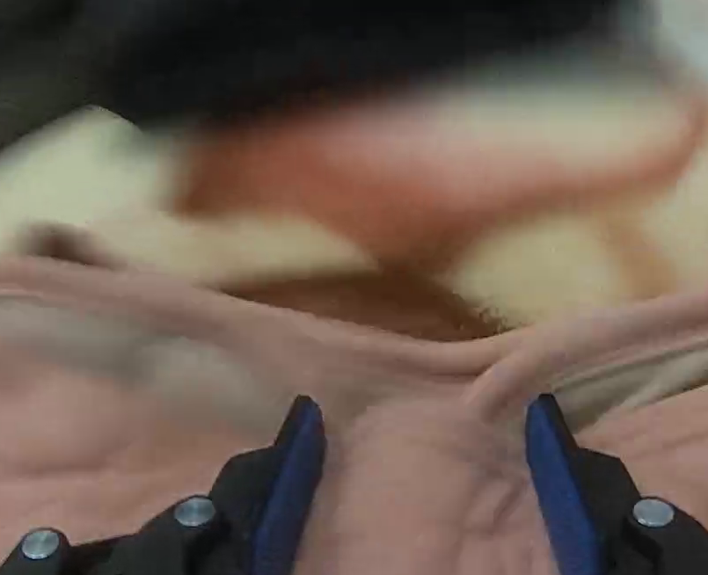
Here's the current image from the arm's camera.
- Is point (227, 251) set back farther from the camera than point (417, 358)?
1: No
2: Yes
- 2: Yes
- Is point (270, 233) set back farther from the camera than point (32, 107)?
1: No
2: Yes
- 1: No
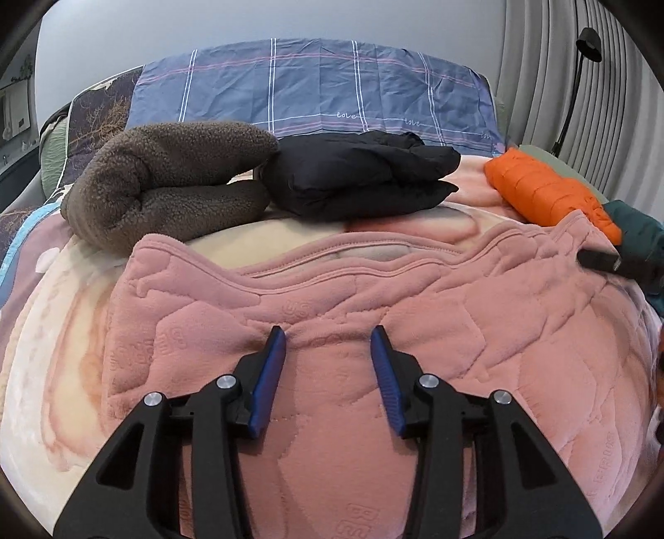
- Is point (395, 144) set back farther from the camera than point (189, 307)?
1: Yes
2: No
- 1: Yes
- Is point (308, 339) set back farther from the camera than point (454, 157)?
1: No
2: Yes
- 1: No
